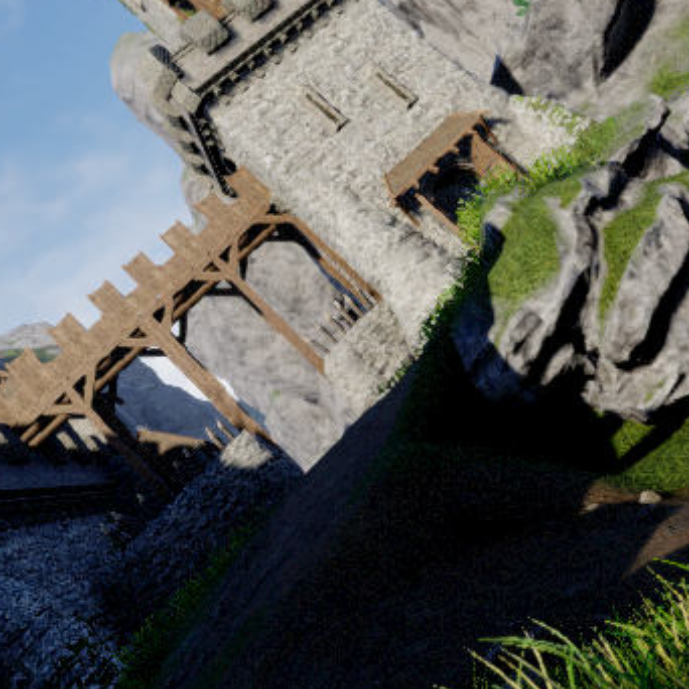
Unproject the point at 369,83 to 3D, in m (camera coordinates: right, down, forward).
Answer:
(1.14, -11.89, 27.71)

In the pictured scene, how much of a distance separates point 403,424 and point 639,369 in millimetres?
4864

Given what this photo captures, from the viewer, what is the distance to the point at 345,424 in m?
63.1

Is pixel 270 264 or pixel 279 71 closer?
pixel 279 71

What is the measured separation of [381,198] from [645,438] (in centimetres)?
1725

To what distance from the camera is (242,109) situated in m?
27.5

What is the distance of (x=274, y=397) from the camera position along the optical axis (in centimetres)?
7856

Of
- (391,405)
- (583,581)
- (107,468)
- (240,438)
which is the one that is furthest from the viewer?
(107,468)

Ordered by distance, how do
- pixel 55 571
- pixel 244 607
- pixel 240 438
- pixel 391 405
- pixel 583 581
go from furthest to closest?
1. pixel 240 438
2. pixel 55 571
3. pixel 391 405
4. pixel 244 607
5. pixel 583 581

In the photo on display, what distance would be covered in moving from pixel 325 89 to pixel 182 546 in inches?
769

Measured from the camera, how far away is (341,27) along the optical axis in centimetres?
2823

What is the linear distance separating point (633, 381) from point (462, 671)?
7.43 metres

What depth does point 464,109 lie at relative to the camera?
2746 centimetres

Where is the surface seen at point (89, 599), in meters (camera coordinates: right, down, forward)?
(-8.77, 8.56, 25.33)

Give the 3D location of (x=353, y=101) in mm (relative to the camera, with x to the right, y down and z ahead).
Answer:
(412, -10939, 27544)

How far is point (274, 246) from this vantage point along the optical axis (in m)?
58.1

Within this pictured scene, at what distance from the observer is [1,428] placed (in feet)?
90.0

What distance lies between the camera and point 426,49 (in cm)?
2801

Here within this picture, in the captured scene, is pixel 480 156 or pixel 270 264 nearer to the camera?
pixel 480 156

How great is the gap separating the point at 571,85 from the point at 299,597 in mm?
31862

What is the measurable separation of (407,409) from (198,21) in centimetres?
2167

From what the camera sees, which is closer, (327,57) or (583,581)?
(583,581)

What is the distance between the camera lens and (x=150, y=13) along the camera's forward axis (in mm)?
34447
